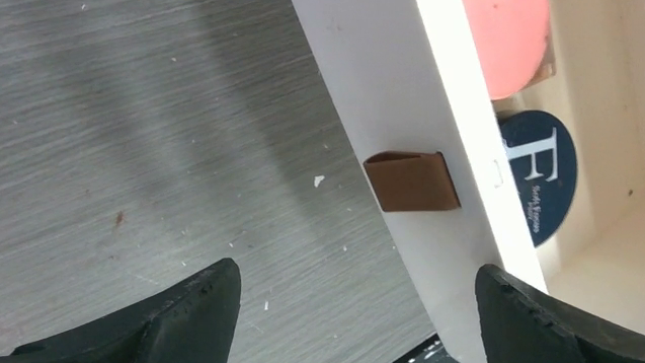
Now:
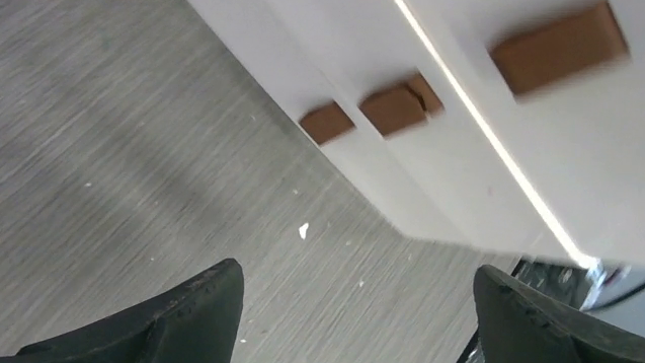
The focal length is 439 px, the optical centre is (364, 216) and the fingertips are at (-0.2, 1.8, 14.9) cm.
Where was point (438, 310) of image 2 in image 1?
[398, 307]
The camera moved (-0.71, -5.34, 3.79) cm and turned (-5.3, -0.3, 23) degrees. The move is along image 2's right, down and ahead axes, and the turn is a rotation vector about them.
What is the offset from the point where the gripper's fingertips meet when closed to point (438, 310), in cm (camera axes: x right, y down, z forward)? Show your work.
In image 1: (398, 307)
Lens distortion: small
Corrected for the turn = (398, 307) rotated by (5.3, 0.3, -23) degrees = (424, 246)
Shift in y = 246 − 310 = -64 px
Pixels from centre = 246 − 216 = 30 px
Depth = (focal length × move down − pixels from centre × move ahead) / shift = (439 × (-5.34) − 30 × 3.79) / (-64) = (-2344.26 − 113.7) / (-64) = -2457.96 / (-64) = 38.4 cm
Right of the camera = (x − centre x) × depth / focal length = (438 − 364) × 38.4 / 439 = 6.5 cm
Down from the camera = (y − centre y) × depth / focal length = (310 − 216) × 38.4 / 439 = 8.2 cm
Offset = (right, down, depth) − fingertips = (6.5, 8.2, 38.4) − (-0.2, 1.8, 14.9) = (6.7, 6.4, 23.5) cm
Between the fingers? no
